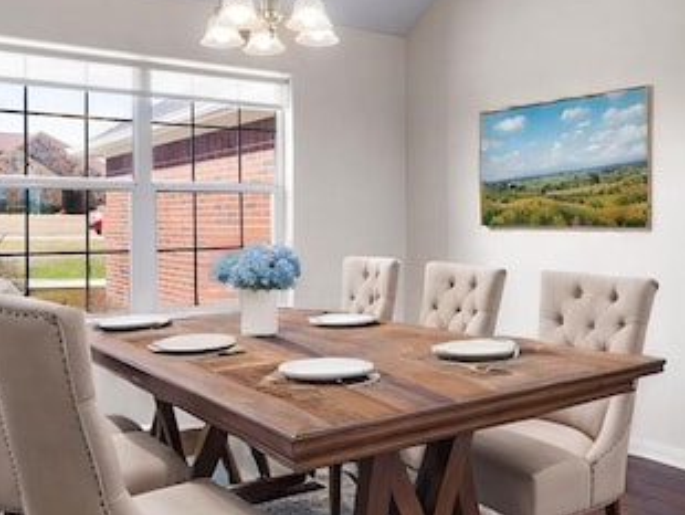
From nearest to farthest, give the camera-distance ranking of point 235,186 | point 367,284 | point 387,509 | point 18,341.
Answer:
point 18,341 → point 387,509 → point 367,284 → point 235,186

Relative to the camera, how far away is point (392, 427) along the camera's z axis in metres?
1.65

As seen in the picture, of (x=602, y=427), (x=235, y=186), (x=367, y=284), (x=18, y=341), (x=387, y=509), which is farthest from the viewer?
(x=235, y=186)

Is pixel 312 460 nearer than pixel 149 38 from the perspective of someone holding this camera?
Yes

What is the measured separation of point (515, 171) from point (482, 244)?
0.53m

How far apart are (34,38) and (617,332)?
3048mm

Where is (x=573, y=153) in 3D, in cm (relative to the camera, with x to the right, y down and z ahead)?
(126, -59, 423)

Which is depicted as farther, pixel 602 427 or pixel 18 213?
pixel 18 213

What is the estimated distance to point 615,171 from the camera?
13.3 ft

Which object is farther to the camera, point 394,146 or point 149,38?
point 394,146

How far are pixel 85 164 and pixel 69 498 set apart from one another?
288 cm

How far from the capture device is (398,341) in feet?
8.56

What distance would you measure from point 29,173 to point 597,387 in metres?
2.99

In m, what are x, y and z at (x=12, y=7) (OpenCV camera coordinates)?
(-1.69, -1.27, 3.58)

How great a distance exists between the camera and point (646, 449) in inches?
159

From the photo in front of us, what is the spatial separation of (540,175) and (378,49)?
151 centimetres

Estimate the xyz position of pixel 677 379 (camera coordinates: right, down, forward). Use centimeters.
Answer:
(164, 59, 392)

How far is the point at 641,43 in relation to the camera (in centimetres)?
389

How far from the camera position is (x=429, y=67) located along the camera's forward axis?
16.7 ft

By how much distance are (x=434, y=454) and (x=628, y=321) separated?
0.97 meters

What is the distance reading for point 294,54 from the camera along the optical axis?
4.68m

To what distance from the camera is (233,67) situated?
4.42 meters

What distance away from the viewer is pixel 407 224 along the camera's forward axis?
17.6 ft
